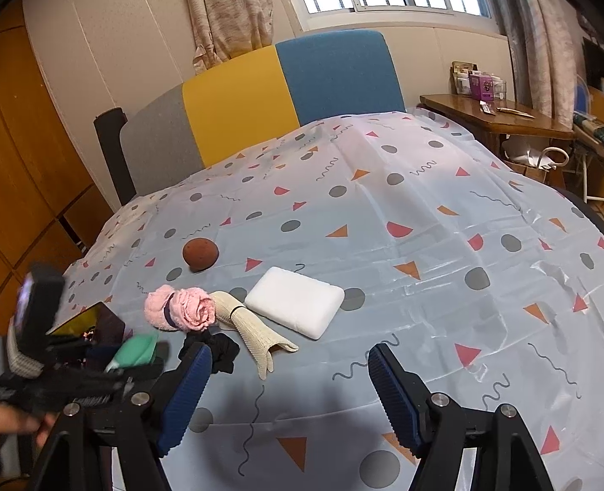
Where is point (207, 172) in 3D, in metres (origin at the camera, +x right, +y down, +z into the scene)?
(-0.325, -0.263, 0.842)

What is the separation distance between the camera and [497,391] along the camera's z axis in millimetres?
142

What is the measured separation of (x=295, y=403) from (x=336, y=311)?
0.331ft

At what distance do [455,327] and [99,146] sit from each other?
1686 mm

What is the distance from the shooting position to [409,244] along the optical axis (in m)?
0.294

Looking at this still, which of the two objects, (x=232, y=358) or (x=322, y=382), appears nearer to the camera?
(x=322, y=382)

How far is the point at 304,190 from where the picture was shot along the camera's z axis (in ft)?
1.516

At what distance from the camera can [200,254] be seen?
0.343 metres

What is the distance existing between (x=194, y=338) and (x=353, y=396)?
156 millimetres

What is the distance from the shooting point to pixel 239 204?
51.9 cm

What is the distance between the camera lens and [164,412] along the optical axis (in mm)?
58

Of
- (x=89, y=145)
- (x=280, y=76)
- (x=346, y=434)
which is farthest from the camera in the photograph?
(x=89, y=145)

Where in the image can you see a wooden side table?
[498,117]

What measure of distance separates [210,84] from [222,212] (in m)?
0.595

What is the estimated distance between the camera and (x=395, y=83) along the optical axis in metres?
0.721

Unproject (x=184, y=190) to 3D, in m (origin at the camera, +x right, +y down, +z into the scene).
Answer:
(-0.324, -0.162, 0.662)

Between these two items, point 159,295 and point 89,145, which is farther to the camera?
point 89,145

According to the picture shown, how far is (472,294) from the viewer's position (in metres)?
0.217
